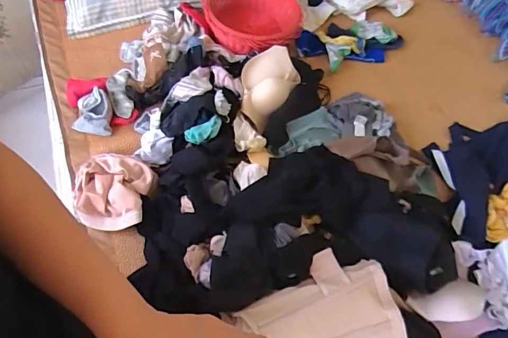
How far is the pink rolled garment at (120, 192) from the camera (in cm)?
86.1
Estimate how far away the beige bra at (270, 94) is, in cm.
100.3
